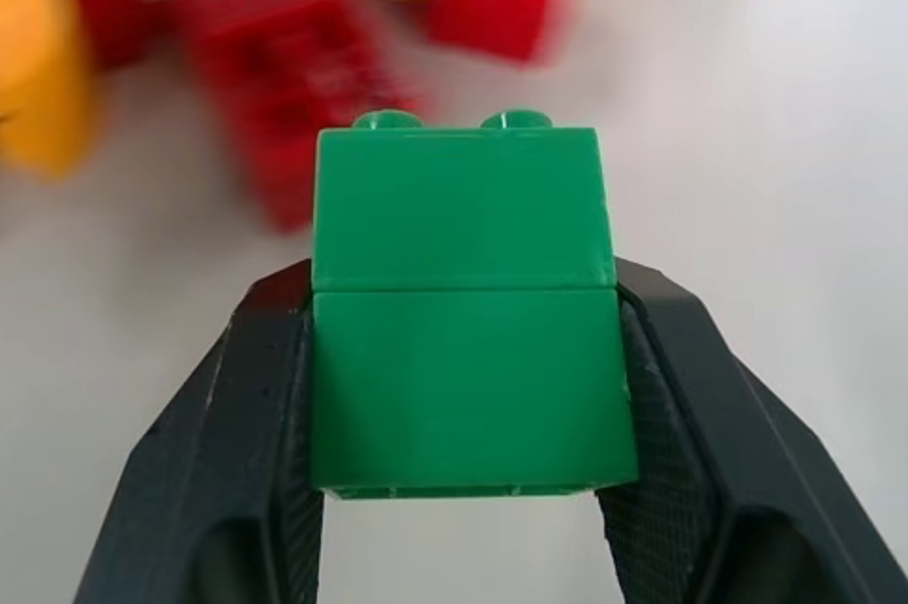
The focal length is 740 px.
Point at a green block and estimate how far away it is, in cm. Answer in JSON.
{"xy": [462, 321], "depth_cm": 7.7}
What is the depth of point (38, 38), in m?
0.130
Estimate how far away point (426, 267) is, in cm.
7.9
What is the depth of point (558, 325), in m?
0.077
